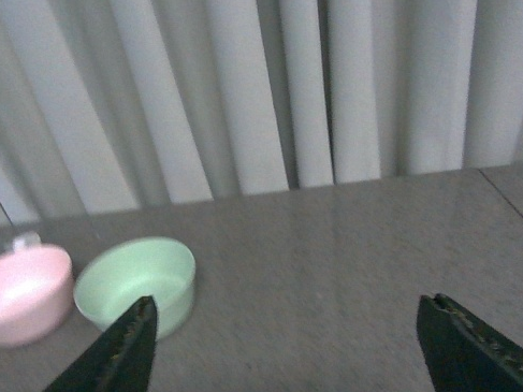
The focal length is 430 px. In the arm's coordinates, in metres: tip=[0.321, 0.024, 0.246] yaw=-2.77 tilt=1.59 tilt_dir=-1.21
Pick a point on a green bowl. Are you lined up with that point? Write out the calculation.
Green bowl: pixel (156, 267)
Spot straight below the gripper: below the picture
Offset right in the picture ≈ -0.138 m
Offset up in the picture ≈ 0.304 m
Picture right, in the arm's axes = (cos(yaw), sin(yaw)) = (cos(-2.77), sin(-2.77)) = (-0.932, -0.363)
Picture up, in the arm's axes = (-sin(yaw), cos(yaw)) = (0.363, -0.932)
Move = offset right * picture right + offset up * picture up = -0.138 * (-0.932, -0.363) + 0.304 * (0.363, -0.932) = (0.239, -0.233) m
New position = tip + move = (0.321, 0.024) + (0.239, -0.233) = (0.560, -0.209) m
Length of the move = sqrt(0.239^2 + (-0.233)^2) = 0.334 m
Lined up (within 0.02 m)? 0.334 >= 0.02, so no
